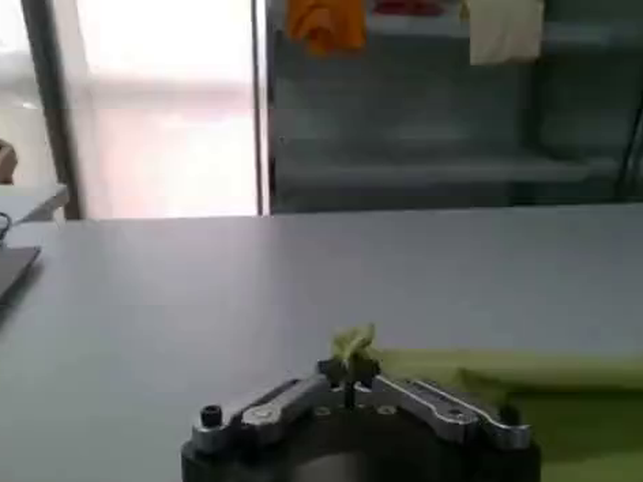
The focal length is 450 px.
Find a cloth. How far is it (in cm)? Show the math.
Pixel: (324, 21)
Endpoints: (288, 27), (364, 27)
Size in pixels = 364 - 288 = 76 px
Physical size ≈ 17.5 cm
Distance from the camera = focal length * physical size / size in pixels = 450 * 17.5 / 76 = 103.6 cm
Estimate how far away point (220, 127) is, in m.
1.619
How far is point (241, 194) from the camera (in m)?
1.727
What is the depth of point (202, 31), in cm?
149.7
